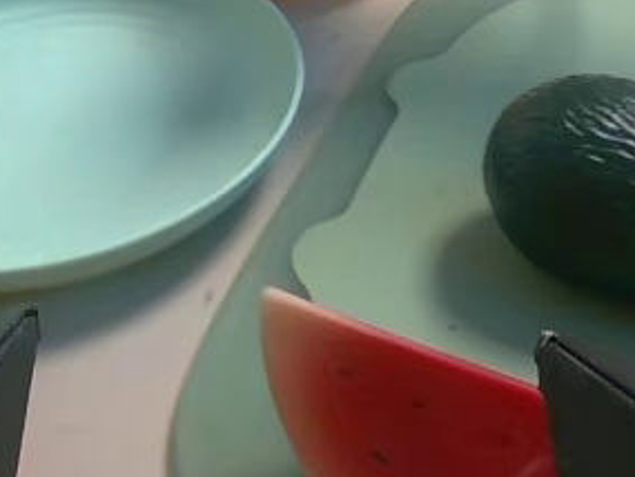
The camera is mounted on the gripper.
Query: Are the camera and point (440, 99) separated by more than 54 centimeters? Yes or no?
Result: no
Query: Point (629, 103) and point (59, 72): which of them is farther from the lens?
Result: point (59, 72)
Query: Give the depth of point (469, 335) relative to the camera. In centimetres, please.
Result: 26.4 centimeters
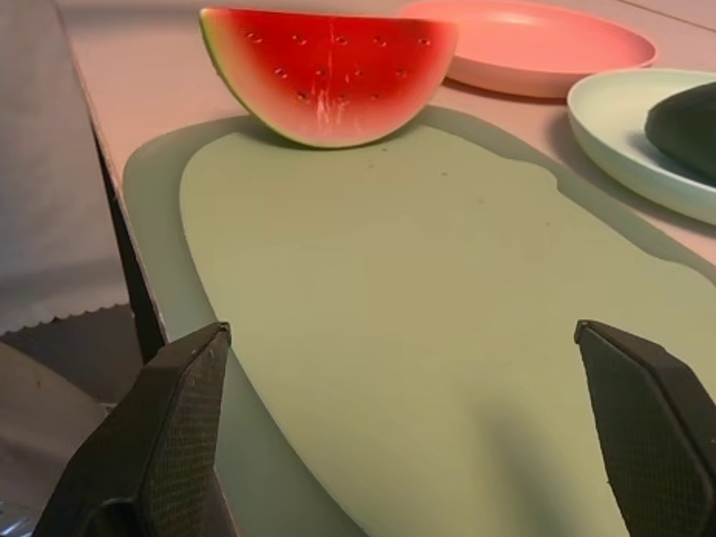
Query: Are the camera and point (158, 439) separated by more than 20 centimeters? Yes or no?
Result: no
Query: Point (94, 351) and point (412, 352): which of them is farther from the lens?
Result: point (94, 351)
Query: Give the depth of point (690, 357) relative to the camera. In centimetres, please.
Result: 21.9 centimeters
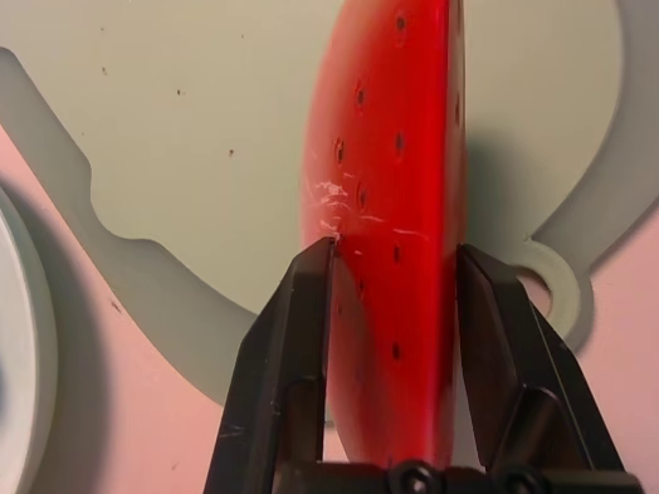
Query: Are the camera and point (636, 115) separated by more than 9 centimeters? Yes or no?
Result: yes
Query: Point (127, 370) and point (562, 392): which of them is farther from the lens?
Result: point (127, 370)
Query: Give the depth of point (22, 5) relative to the camera. In centimetres, please.
Result: 20.7 centimeters
